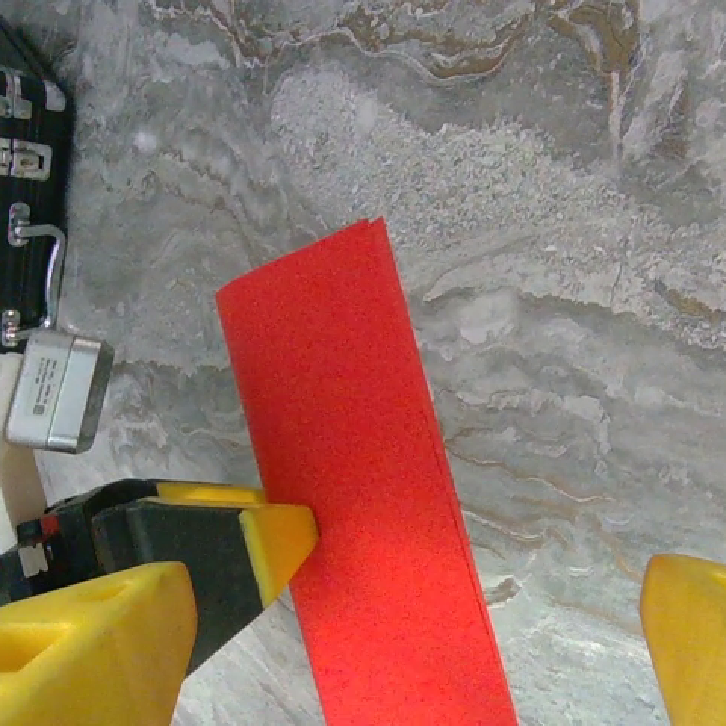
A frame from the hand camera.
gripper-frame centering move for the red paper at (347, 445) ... Left by 0.03 meters, down by 0.06 meters
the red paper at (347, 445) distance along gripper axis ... 0.13 meters
